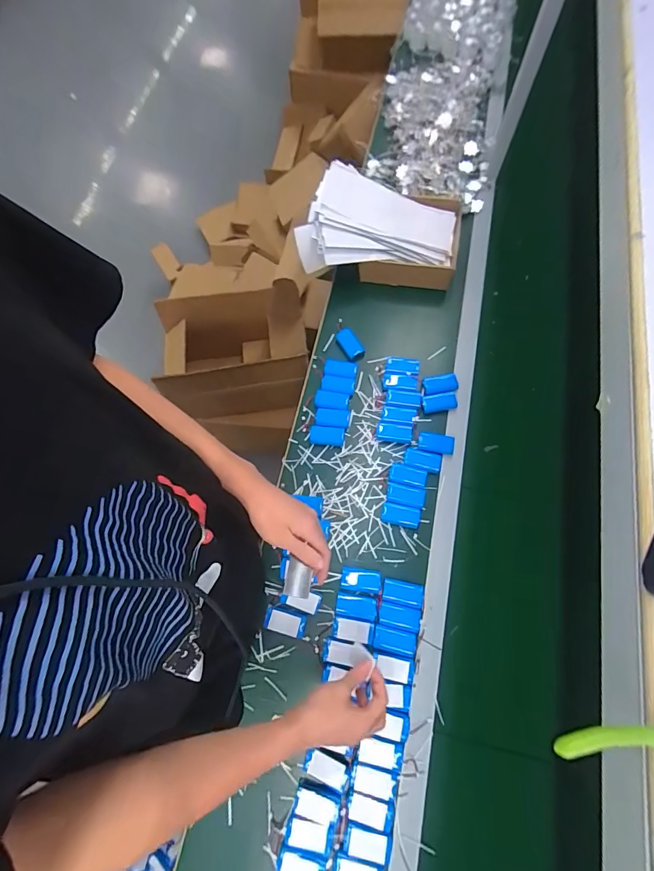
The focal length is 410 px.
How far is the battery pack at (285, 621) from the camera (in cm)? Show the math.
Edge pixels: (265, 616), (305, 627)
Real span ≈ 6.9 cm
Span in pixels = sqrt((305 - 265)^2 + (627 - 616)^2) = 41 px
Distance = focal length * real span / span in pixels = 410 * 6.9 / 41 = 69.0 cm
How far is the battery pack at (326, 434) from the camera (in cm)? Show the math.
Edge pixels: (308, 434), (344, 439)
Real span ≈ 7.2 cm
Span in pixels = sqrt((344 - 308)^2 + (439 - 434)^2) = 36 px
Distance = focal length * real span / span in pixels = 410 * 7.2 / 36 = 82.0 cm
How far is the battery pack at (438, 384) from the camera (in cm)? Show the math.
Edge pixels: (421, 386), (458, 381)
Real span ≈ 7.3 cm
Span in pixels = sqrt((458 - 421)^2 + (386 - 381)^2) = 37 px
Distance = focal length * real span / span in pixels = 410 * 7.3 / 37 = 80.9 cm
